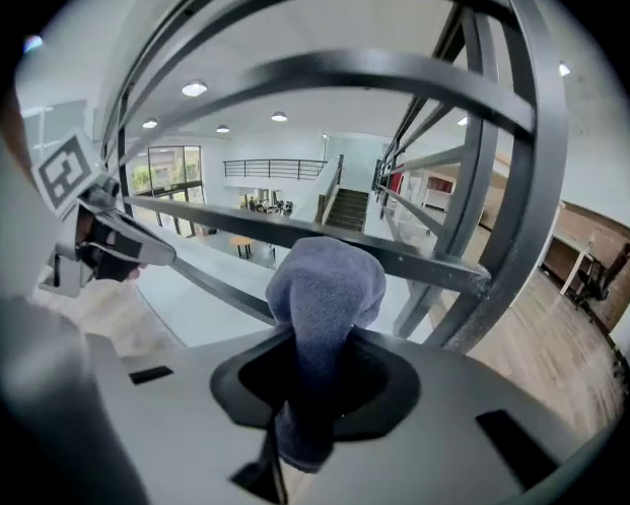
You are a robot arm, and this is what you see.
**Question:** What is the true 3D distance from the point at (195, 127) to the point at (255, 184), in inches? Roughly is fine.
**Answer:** Around 142 in, point to point.

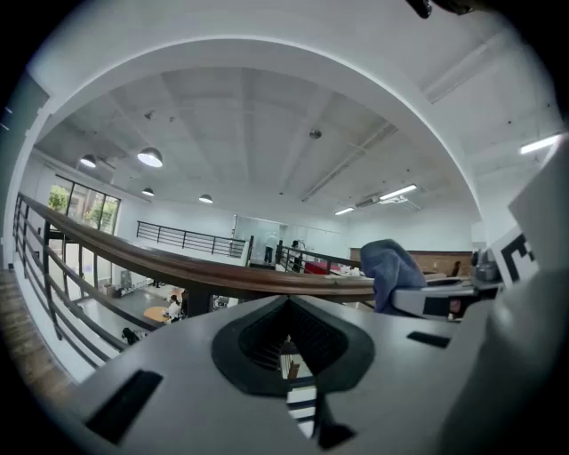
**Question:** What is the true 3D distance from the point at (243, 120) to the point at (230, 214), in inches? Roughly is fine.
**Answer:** Around 175 in, point to point.

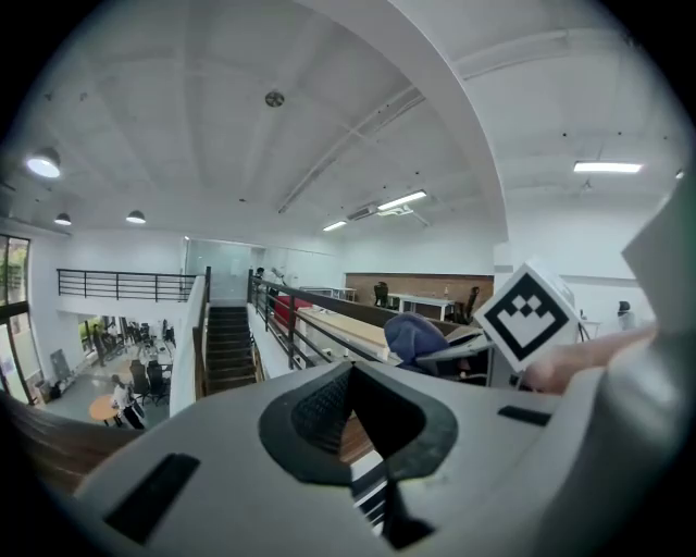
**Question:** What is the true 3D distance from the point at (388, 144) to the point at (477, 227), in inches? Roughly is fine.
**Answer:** Around 108 in, point to point.

